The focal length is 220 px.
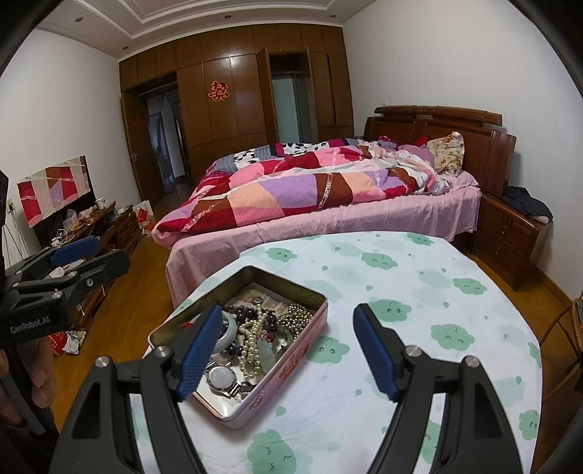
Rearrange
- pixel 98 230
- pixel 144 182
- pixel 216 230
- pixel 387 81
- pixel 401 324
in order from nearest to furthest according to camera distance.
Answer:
pixel 401 324 < pixel 216 230 < pixel 98 230 < pixel 387 81 < pixel 144 182

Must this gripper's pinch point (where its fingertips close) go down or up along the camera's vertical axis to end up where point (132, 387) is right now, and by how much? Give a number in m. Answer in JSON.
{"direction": "down", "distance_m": 0.017}

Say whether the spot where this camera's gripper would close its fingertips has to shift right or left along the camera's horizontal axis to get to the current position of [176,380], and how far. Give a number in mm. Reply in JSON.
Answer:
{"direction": "left", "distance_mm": 40}

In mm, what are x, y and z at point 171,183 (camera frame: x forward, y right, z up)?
(3955, -2282, 1321)

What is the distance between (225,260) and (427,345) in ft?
2.693

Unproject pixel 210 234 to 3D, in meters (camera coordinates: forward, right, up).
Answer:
(0.906, -0.313, 0.060)

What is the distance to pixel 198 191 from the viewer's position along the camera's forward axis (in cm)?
132.1

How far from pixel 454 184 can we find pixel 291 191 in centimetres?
114.5

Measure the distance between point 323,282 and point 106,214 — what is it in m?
2.135

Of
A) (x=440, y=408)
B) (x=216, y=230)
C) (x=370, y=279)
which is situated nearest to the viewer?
(x=440, y=408)

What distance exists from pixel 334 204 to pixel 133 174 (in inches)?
123.47

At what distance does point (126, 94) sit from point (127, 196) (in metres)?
1.694

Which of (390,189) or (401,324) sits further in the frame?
(390,189)

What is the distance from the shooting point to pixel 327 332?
0.932 ft

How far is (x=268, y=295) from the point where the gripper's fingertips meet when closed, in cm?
22.5

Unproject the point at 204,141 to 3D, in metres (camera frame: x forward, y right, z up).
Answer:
(2.860, -1.163, 1.569)

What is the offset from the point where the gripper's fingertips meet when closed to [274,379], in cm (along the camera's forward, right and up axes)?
(7.3, -1.2, -9.8)

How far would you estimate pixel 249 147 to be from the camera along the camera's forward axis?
3064mm

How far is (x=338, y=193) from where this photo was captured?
1.005 metres

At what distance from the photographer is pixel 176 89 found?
2990 millimetres

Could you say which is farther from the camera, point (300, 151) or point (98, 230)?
point (300, 151)

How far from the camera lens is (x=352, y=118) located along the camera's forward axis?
310.0 centimetres

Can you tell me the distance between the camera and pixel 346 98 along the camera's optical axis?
2.920m

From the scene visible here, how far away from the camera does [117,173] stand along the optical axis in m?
2.201

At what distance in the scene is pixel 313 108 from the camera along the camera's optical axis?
9.426 feet

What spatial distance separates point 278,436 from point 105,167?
301.2 centimetres
